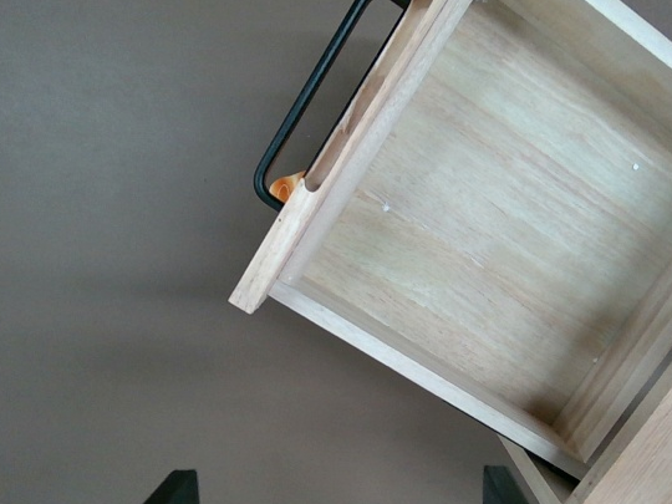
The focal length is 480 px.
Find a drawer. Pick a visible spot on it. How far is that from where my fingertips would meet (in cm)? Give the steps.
Where the fingertips would meet: at (337, 452), depth ≈ 16.3 cm
Drawer: at (525, 219), depth ≈ 40.2 cm
Ahead = object depth − fingertip depth = 40.2 − 16.3 = 23.9 cm
Right of the fingertips ≈ 13.9 cm
Down from the fingertips ≈ -11.8 cm
Straight-line distance = √(ahead² + right² + down²) = √(23.9² + 13.9² + (-11.8)²) = 30.1 cm
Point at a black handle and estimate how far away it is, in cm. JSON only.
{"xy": [288, 126], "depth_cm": 33.4}
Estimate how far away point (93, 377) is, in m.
0.613
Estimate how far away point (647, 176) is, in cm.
40.1
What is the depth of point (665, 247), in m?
0.415
